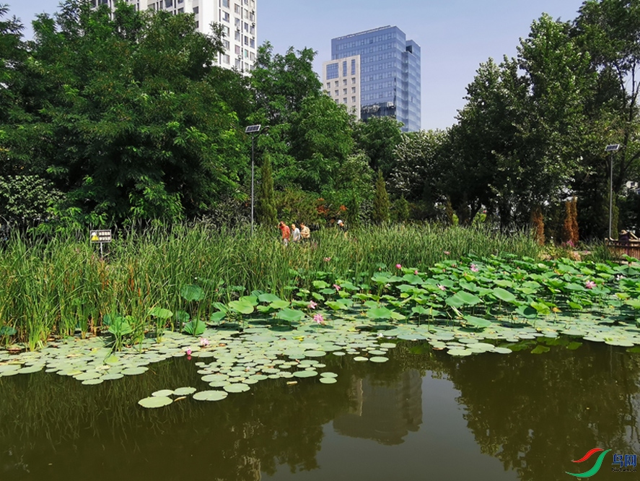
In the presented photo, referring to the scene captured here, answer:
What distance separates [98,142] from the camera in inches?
487

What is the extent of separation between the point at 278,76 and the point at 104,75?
1273cm

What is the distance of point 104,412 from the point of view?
293cm

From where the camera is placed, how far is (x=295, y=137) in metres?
23.7

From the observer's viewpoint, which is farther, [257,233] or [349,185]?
[349,185]

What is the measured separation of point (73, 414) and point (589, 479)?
9.23 ft

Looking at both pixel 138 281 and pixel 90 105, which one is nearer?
pixel 138 281

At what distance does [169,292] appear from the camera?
5.24m

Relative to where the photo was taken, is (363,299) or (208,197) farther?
(208,197)

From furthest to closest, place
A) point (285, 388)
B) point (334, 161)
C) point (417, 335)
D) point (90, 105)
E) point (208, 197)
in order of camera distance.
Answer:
point (334, 161), point (208, 197), point (90, 105), point (417, 335), point (285, 388)

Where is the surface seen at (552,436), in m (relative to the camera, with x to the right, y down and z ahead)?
(1.24, 1.05, 2.57)

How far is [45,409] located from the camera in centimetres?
301

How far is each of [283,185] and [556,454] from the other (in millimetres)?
20097

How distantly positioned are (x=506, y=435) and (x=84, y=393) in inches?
105

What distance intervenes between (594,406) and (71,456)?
9.86 ft

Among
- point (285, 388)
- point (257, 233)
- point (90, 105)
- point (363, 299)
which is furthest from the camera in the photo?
point (90, 105)

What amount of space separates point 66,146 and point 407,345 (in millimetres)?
12595

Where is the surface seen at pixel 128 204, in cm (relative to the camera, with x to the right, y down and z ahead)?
(-541, -103, 1355)

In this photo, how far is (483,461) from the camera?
7.70 ft

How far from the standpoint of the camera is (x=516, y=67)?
2311 cm

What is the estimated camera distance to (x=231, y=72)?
64.1 ft

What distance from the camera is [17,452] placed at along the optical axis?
2.44 metres

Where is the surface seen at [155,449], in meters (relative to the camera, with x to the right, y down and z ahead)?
(-0.84, 1.06, 2.45)
